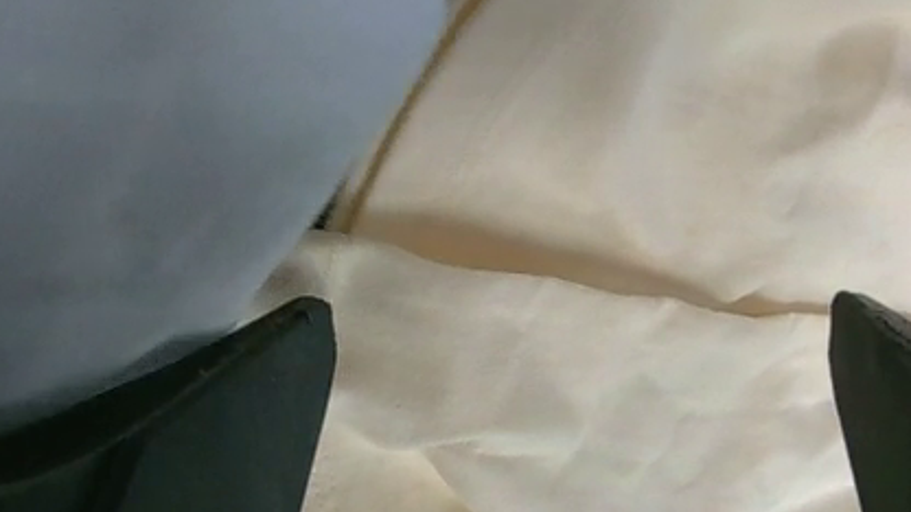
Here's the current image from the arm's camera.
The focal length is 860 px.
The cloth @ (719, 101) lies to the gripper's right.
The remaining forward travel before the fingers are even with the cloth @ (719, 101) is five centimetres.
